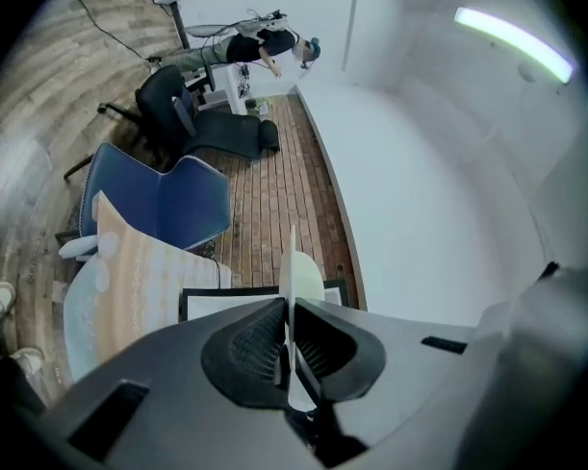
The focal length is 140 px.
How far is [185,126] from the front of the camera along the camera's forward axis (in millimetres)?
505

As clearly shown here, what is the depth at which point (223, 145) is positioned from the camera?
2.547 ft

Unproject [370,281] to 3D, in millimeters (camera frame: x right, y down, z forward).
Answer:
(344, 208, 595)

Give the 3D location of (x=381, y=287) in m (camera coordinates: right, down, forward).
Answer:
(0.394, 0.240, 0.583)

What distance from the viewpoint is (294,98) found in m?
1.38

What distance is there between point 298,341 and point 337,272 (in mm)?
688

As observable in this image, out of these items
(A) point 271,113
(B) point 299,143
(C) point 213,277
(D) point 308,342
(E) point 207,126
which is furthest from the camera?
(A) point 271,113

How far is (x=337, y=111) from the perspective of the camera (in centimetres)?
105.5

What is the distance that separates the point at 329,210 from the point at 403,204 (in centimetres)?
44.7

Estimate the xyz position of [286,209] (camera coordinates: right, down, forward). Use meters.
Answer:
(-0.046, -0.156, 0.858)

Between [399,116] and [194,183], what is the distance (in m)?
2.00

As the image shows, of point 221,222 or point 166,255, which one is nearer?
point 166,255

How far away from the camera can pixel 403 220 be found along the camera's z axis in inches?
27.27

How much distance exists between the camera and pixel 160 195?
54.2 centimetres

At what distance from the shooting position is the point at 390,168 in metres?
0.82

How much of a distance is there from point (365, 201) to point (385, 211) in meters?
0.13

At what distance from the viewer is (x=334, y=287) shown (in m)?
0.34

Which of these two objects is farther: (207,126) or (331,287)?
(207,126)

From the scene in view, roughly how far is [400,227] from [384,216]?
0.11 metres

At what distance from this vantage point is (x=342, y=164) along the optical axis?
81.7 centimetres

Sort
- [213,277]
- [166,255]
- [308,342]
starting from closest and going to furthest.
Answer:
[308,342] → [166,255] → [213,277]

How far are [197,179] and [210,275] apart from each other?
441mm

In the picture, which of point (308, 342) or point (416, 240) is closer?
point (308, 342)
